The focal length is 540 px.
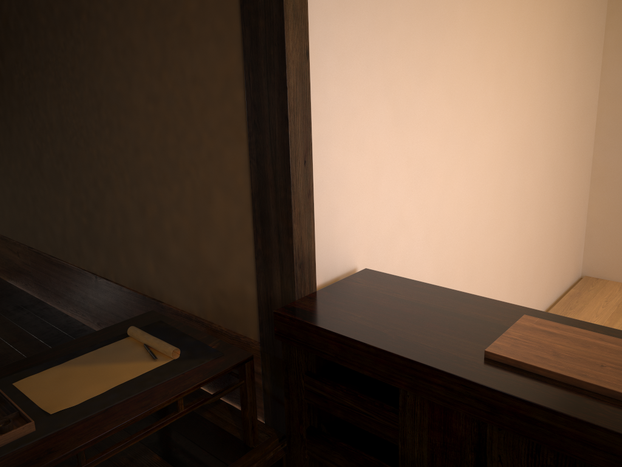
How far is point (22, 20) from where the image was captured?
8.73 ft

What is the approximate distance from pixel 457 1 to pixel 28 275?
286 cm

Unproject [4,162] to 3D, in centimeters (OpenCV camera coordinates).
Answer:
(-182, -33, 320)

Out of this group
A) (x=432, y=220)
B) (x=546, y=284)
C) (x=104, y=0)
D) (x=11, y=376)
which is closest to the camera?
(x=11, y=376)

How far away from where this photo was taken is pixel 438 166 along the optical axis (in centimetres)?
240

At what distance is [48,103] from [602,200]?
4034 mm

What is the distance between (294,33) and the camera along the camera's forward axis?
5.13 ft

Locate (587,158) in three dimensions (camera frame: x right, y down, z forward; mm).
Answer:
(2155, -464, 4203)

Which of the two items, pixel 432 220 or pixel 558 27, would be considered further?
pixel 558 27

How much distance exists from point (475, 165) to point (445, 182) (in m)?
0.32

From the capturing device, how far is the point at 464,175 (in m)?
2.62

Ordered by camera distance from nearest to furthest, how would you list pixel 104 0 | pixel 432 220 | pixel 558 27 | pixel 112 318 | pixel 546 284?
pixel 104 0
pixel 432 220
pixel 112 318
pixel 558 27
pixel 546 284

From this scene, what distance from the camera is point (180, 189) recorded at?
2.06m

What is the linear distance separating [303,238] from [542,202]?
2391mm

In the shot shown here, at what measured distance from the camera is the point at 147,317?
2110 millimetres

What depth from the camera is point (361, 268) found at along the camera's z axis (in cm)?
205

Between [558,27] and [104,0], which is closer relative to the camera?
[104,0]

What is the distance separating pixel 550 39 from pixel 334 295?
2.40 m

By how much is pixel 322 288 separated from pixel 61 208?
5.51 feet

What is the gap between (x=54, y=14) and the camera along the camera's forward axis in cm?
243

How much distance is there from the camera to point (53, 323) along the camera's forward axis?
2.88 metres

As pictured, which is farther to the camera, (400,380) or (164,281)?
(164,281)

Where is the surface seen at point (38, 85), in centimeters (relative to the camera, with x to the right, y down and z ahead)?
(-136, -66, 269)
